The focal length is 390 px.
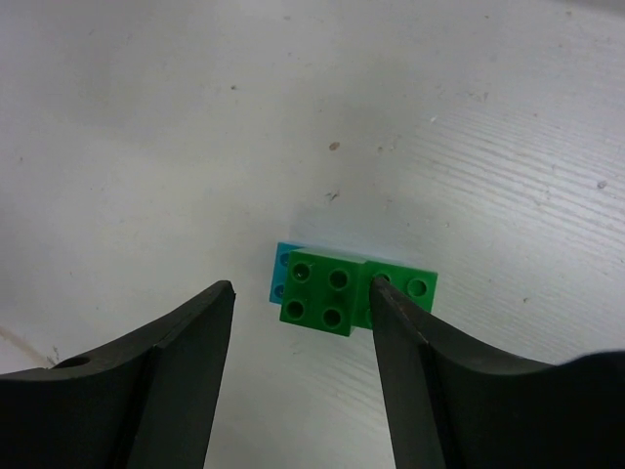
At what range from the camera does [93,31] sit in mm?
247

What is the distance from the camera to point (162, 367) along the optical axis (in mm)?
82

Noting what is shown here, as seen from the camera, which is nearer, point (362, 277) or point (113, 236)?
point (362, 277)

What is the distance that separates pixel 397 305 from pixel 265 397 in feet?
0.464

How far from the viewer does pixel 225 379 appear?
22.7 cm

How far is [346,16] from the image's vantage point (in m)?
0.207

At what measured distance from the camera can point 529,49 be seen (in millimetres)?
185

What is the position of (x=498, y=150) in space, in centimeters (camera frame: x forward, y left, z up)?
(18.9, -9.1, 4.3)

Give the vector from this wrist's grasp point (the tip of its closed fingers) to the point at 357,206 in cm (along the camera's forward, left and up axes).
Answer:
(5.7, -2.8, 3.6)

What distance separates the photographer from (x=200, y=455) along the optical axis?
107mm

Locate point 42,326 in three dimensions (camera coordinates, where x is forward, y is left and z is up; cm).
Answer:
(26.0, 18.5, -6.1)

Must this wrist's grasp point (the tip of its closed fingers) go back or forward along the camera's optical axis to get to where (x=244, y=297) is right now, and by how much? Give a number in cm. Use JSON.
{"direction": "forward", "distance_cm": 7.4}

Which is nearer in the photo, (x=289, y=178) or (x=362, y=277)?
(x=362, y=277)

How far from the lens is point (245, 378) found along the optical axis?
0.734 ft

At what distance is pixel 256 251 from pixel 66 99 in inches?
6.59

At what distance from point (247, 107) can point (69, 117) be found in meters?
0.127

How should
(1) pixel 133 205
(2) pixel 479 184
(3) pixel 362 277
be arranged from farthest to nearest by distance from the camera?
(1) pixel 133 205, (2) pixel 479 184, (3) pixel 362 277

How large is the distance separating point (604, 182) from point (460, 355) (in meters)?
0.156

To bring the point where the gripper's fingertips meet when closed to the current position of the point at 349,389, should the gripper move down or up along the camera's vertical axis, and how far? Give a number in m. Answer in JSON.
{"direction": "down", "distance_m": 0.063}

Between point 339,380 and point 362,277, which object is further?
point 339,380

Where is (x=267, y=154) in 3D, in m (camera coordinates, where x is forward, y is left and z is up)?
(0.219, 0.027, 0.047)

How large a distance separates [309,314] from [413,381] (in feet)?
0.276

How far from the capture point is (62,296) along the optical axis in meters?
0.255

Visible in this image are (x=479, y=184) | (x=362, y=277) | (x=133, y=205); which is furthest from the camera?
(x=133, y=205)

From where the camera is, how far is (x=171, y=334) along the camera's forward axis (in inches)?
3.62

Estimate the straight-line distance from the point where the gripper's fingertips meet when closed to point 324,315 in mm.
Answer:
21
